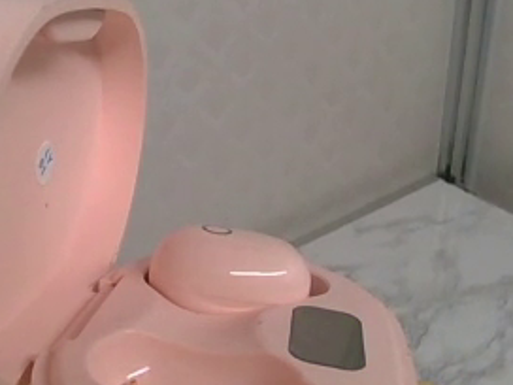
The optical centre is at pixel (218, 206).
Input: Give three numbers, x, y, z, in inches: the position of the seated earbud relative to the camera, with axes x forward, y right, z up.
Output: (3.5, 0.0, -0.3)
